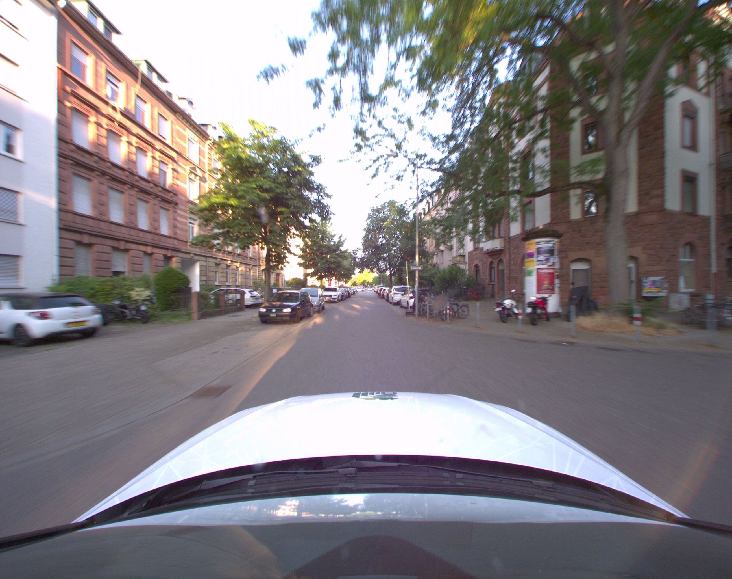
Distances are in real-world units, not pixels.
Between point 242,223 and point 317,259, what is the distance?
18.1 metres

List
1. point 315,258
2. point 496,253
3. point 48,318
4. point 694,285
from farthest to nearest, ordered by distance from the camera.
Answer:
point 315,258, point 496,253, point 694,285, point 48,318

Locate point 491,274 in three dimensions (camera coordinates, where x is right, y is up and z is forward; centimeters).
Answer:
(1164, 124, 2647)

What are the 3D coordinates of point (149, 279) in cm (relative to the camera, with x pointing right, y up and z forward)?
(-1305, 48, 1613)

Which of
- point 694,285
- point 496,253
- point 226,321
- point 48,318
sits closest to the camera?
point 48,318

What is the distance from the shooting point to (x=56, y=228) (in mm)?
13323

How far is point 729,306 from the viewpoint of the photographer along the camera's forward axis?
9.16m

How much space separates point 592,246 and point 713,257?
732 cm

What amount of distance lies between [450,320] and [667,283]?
497 inches

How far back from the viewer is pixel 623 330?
361 inches

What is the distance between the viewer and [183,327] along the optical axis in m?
11.1

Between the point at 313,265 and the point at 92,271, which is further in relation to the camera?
the point at 313,265

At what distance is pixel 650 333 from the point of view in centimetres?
877

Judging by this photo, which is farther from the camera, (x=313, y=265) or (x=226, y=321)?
(x=313, y=265)

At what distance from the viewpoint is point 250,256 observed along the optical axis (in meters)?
35.7

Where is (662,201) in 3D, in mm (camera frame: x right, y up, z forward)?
(15495, 4521, 14551)

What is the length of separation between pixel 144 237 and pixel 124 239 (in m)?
1.81

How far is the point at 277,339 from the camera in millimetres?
8754

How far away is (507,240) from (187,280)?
902 inches

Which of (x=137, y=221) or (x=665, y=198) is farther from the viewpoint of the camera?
(x=137, y=221)

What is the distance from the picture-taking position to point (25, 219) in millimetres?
12198

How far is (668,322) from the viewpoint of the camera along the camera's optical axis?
35.4 feet

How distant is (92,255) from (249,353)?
604 inches
